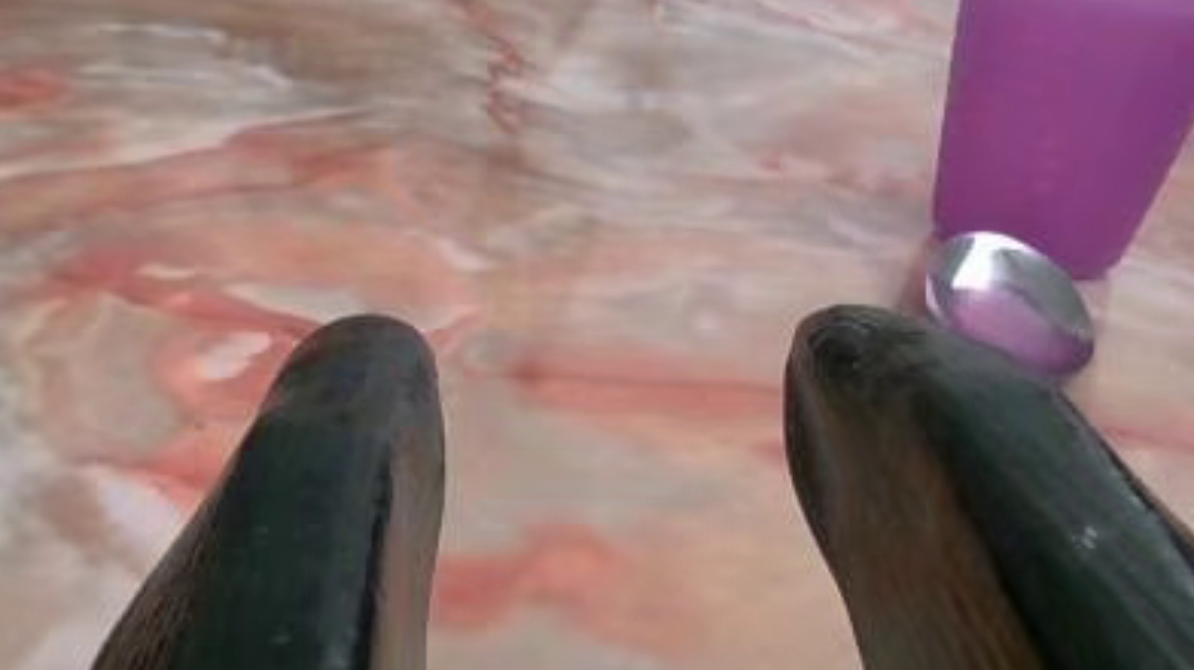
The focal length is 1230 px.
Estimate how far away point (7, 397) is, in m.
0.231
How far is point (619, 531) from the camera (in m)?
0.211
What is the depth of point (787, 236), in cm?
34.7
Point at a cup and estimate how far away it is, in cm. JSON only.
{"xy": [1085, 59], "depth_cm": 30.4}
